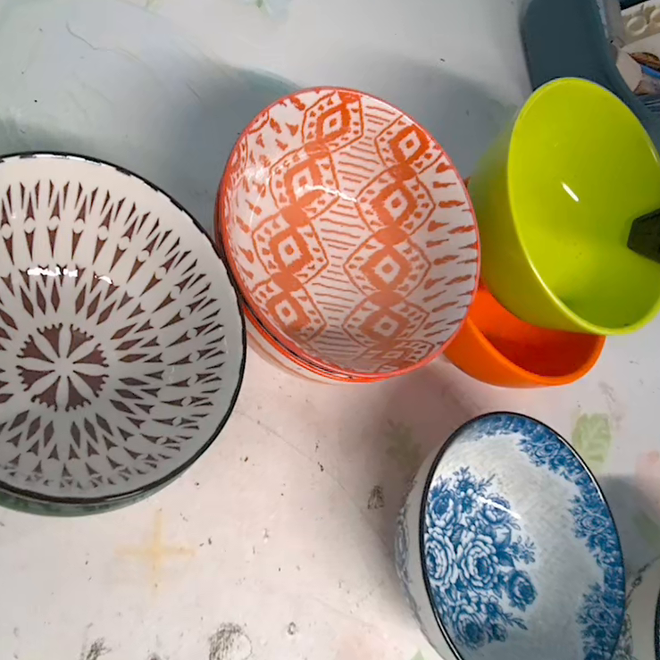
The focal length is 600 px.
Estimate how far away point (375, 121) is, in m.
0.265
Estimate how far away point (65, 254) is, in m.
0.236
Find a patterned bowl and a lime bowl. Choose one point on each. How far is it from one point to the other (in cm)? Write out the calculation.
Patterned bowl: at (345, 232), depth ≈ 29.5 cm
Lime bowl: at (569, 213), depth ≈ 31.4 cm
Gap across the image ≈ 12.1 cm
Depth gap = 31.4 - 29.5 = 1.9 cm
Distance = √(gap across the image² + depth gap²) = √(12.1² + 1.9²) = 12.2 cm
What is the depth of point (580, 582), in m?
0.286
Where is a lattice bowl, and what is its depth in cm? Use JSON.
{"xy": [57, 325], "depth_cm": 23.7}
